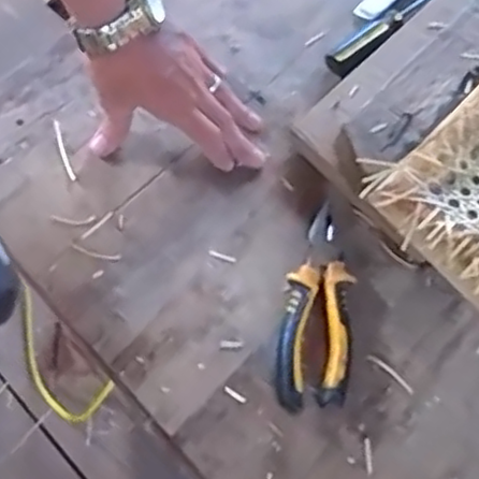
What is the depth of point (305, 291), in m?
0.553
